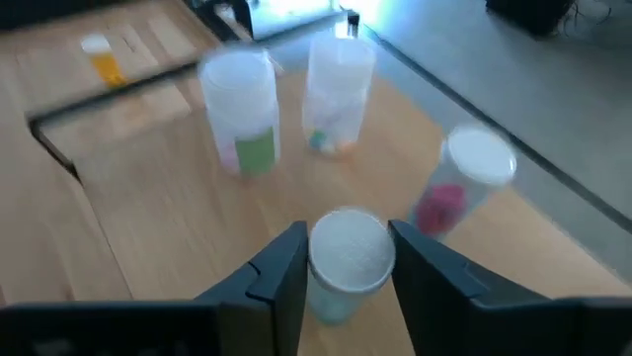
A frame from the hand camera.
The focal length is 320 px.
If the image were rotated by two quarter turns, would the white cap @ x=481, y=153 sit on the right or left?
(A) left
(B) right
A
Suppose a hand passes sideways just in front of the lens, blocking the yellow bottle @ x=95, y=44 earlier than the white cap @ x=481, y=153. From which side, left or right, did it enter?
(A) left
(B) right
A
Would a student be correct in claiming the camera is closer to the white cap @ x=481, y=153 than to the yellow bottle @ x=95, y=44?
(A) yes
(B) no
A
